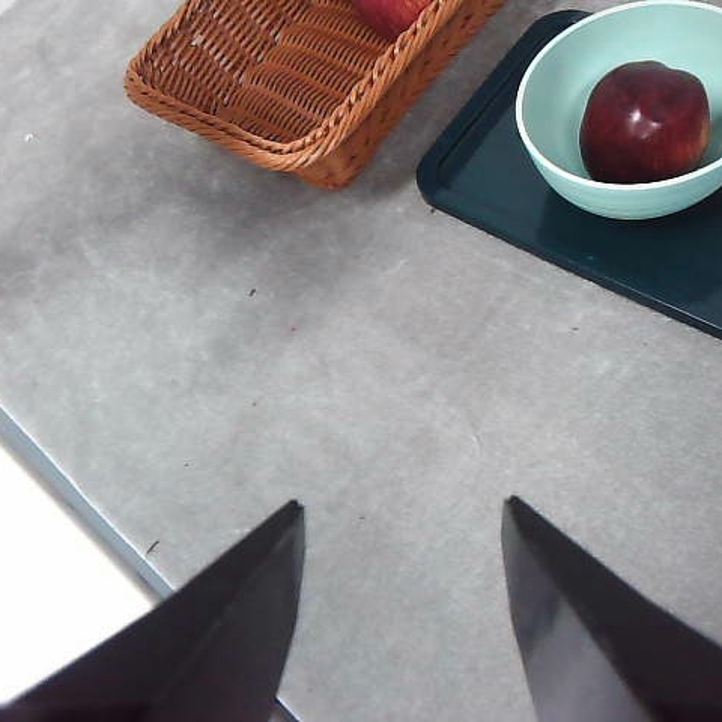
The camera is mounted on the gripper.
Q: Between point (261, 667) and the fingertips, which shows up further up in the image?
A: The fingertips are further up in the image.
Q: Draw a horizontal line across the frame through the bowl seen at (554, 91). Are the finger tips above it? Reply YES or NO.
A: NO.
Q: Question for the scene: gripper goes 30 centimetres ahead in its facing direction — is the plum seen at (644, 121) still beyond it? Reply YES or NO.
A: NO
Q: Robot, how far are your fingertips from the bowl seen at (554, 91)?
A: My estimate: 31.0 centimetres.
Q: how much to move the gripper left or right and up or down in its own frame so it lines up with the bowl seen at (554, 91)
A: Move the gripper 8.3 centimetres right and 7.4 centimetres up.
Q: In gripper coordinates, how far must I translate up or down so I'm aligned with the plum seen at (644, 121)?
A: In the gripper's own frame, the vertical correction needed to align with the plum seen at (644, 121) is 6.1 centimetres up.
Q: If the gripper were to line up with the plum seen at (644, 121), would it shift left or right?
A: I'd say right.
